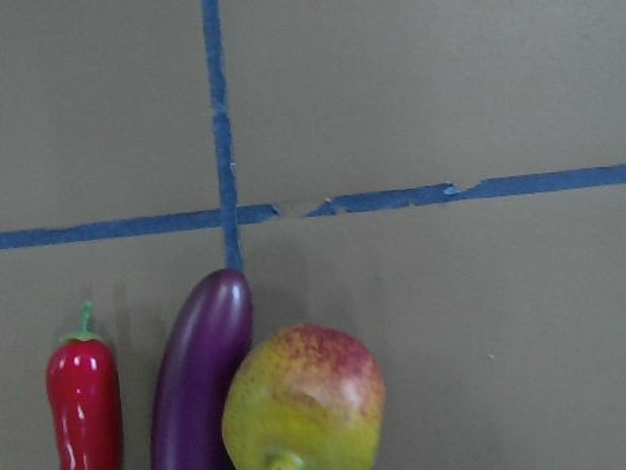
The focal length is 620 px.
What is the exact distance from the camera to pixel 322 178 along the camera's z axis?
0.342 metres

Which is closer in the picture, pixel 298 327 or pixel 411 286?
pixel 298 327

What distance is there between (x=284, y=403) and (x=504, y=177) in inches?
6.47

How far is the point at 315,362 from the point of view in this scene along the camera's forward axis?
27.4 centimetres

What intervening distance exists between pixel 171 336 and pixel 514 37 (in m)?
0.240

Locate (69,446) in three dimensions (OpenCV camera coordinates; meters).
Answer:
(-0.127, 0.110, 0.333)

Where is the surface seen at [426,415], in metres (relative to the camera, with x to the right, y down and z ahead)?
(0.060, 0.095, 0.327)

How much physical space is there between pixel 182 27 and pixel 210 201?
0.336ft

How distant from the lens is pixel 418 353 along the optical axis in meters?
0.329

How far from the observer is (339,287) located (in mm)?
338

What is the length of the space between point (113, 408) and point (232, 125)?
166 mm

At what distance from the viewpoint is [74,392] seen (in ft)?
1.089

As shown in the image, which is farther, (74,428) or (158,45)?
(158,45)

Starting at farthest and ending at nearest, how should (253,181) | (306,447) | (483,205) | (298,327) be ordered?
1. (253,181)
2. (483,205)
3. (298,327)
4. (306,447)

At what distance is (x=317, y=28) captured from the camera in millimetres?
347

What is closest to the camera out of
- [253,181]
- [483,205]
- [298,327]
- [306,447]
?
[306,447]

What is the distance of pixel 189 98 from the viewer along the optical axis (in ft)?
1.173

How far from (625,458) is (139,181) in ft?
0.981

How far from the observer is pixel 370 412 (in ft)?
0.897

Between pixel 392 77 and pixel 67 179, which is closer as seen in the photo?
pixel 392 77

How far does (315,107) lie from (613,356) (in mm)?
205

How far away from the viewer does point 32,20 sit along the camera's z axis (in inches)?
14.83

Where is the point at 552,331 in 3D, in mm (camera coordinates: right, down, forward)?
(125, 50, 319)
